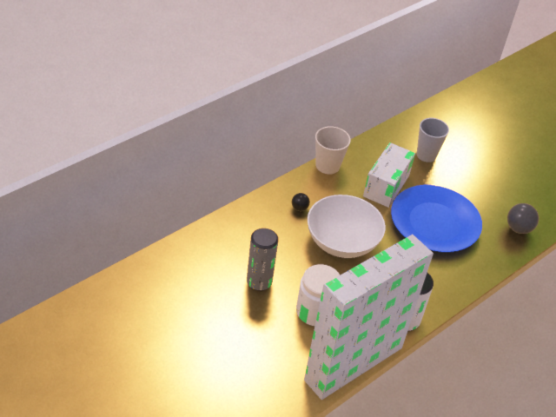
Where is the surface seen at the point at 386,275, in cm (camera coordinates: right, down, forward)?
(17.8, 11.1, 148.7)

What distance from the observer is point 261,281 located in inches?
69.82

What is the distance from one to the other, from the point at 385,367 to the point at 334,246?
301 mm

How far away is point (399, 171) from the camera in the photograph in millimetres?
1970

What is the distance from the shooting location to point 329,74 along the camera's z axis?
227.8 centimetres

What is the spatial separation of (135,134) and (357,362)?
693 mm

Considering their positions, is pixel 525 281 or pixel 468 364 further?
pixel 525 281

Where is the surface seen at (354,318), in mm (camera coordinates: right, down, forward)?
(127, 182, 1496)

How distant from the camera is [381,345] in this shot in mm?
1654

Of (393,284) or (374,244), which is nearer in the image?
(393,284)

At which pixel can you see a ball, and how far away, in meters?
(523, 218), 1.929 meters

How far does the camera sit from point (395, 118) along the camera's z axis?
2.21 m

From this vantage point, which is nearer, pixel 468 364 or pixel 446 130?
pixel 446 130

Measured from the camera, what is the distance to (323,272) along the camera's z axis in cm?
171.2

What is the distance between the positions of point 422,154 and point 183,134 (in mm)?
551

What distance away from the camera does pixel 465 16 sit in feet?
8.39

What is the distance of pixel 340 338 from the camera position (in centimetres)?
151.0

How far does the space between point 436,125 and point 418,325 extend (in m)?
0.54
